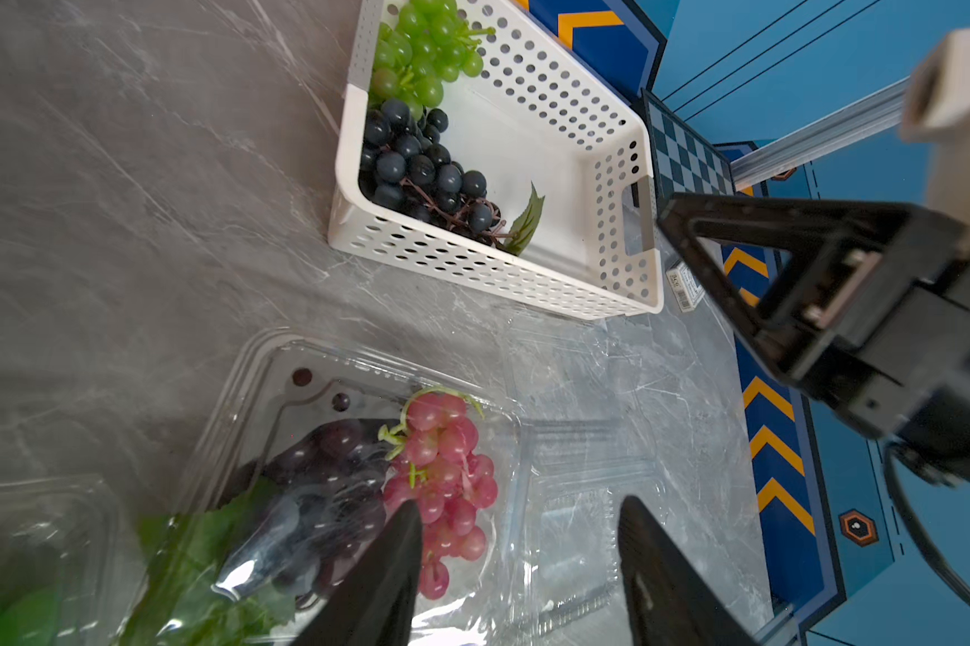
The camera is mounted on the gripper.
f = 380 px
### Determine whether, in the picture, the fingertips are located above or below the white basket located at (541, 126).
below

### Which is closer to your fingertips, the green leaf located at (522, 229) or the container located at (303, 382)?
container

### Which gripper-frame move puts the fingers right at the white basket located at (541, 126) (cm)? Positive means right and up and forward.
[2.0, 6.7, 38.6]

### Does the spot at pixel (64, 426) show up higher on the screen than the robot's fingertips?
yes

